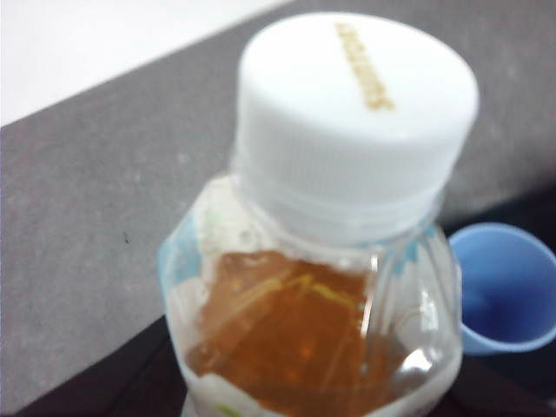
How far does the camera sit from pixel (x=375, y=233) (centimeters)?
30
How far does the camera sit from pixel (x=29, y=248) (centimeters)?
49
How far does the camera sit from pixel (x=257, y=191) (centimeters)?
28
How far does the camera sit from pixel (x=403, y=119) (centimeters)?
37
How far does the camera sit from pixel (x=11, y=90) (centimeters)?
56
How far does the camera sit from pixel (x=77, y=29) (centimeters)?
52
